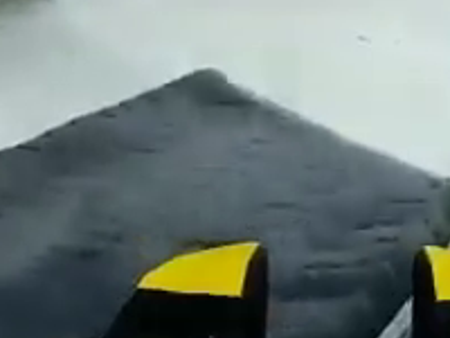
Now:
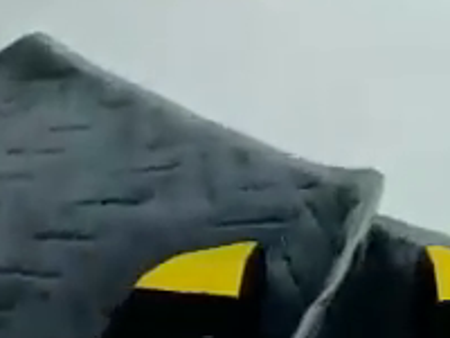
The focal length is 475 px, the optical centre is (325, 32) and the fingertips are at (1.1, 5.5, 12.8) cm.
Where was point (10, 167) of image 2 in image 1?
[216, 162]
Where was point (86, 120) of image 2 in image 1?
[272, 138]
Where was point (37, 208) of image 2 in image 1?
[234, 199]
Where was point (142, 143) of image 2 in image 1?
[317, 155]
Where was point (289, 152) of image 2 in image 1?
[413, 167]
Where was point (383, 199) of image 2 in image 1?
out of view
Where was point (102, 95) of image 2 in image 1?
[279, 122]
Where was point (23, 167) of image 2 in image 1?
[228, 163]
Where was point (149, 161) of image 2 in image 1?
[324, 166]
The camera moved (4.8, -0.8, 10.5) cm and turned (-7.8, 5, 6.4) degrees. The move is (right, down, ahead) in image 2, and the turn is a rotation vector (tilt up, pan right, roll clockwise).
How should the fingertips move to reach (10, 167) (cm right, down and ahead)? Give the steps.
In image 1: (216, 162)
Lens distortion: too large to triangulate
Estimated depth ~ 14.9 cm
Right of the camera ~ -12.2 cm
Down from the camera ~ 5.2 cm
From the fingertips = (right, down, depth) - fingertips = (-12.2, 5.2, 14.9) - (1.1, 5.5, 12.8) = (-13.3, -0.3, 2.1) cm
Is that point where the fingertips would close? no
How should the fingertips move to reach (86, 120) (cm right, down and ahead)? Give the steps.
In image 1: (272, 138)
Lens distortion: too large to triangulate
Estimated depth ~ 17.8 cm
Right of the camera ~ -10.0 cm
Down from the camera ~ 3.7 cm
From the fingertips = (right, down, depth) - fingertips = (-10.0, 3.7, 17.8) - (1.1, 5.5, 12.8) = (-11.1, -1.8, 5.0) cm
Is that point where the fingertips would close? no
